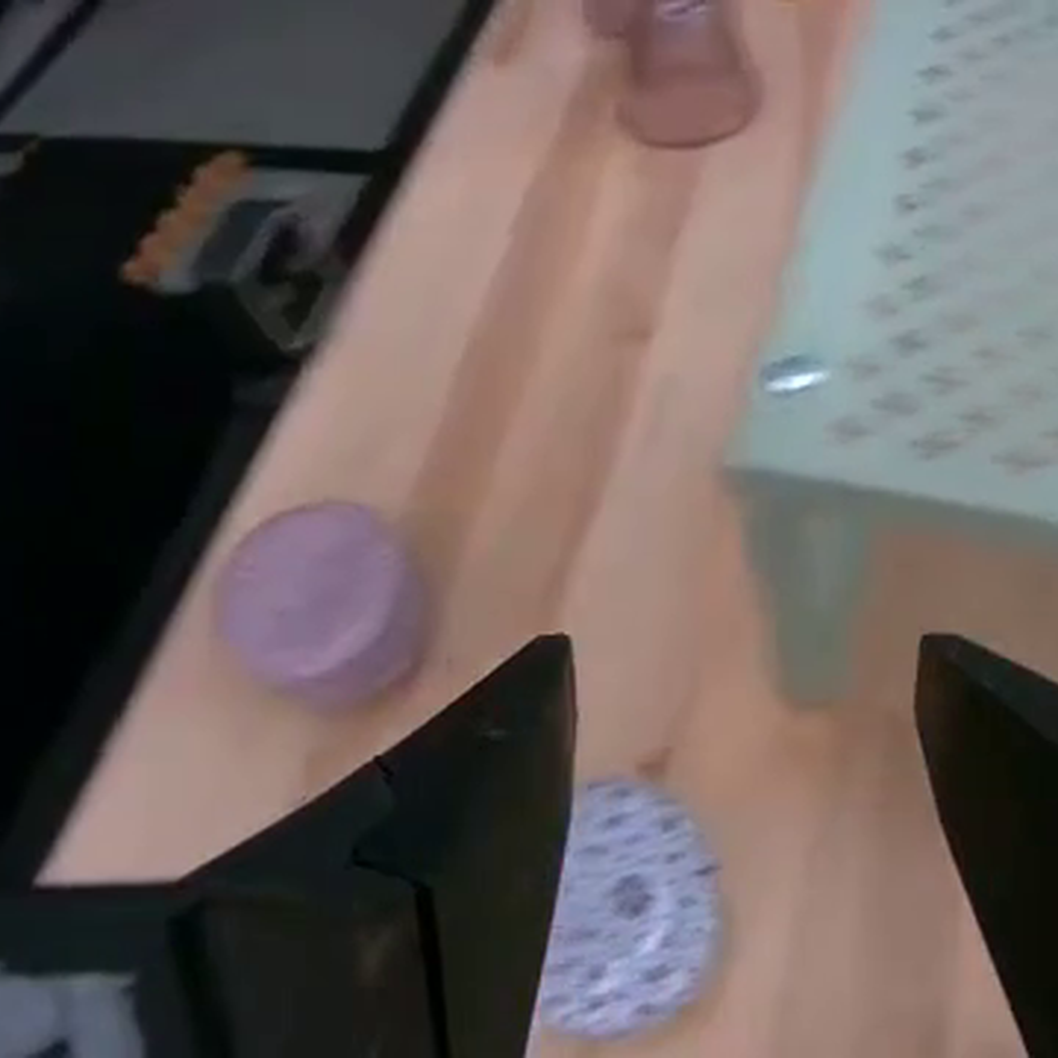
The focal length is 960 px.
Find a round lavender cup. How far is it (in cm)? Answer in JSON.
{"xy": [324, 601], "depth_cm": 29.0}
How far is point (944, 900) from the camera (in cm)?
26.4
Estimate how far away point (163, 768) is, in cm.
31.0
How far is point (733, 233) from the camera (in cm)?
41.0
